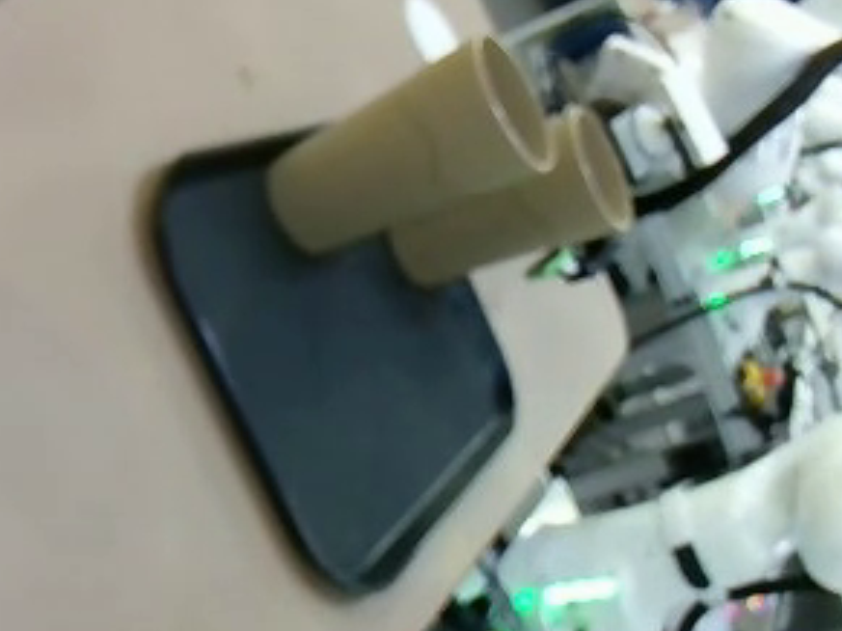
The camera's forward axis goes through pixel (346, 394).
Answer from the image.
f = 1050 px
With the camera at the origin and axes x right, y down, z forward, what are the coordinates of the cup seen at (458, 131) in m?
(0.061, -0.141, 0.553)

